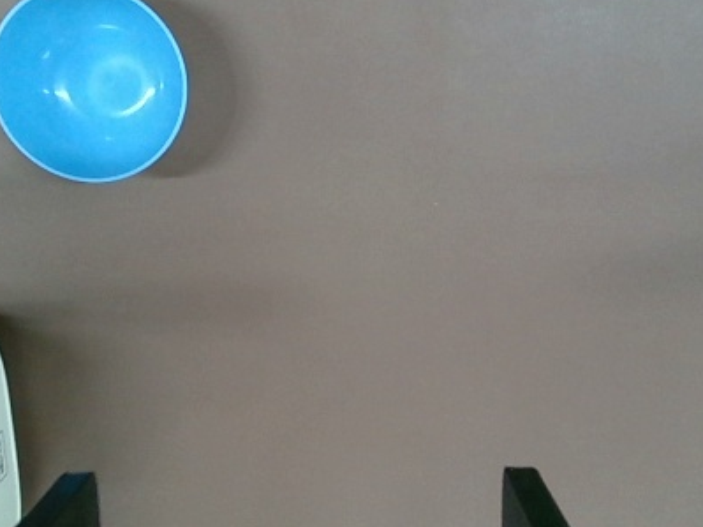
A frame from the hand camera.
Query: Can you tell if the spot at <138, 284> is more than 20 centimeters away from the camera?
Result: yep
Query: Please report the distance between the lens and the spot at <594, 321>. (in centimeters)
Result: 57.5 centimeters
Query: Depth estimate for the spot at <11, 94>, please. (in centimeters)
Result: 46.3 centimeters
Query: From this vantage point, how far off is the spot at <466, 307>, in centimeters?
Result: 56.7 centimeters
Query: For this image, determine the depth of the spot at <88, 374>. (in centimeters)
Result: 57.5 centimeters
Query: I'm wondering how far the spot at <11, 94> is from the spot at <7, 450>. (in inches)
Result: 11.6 inches
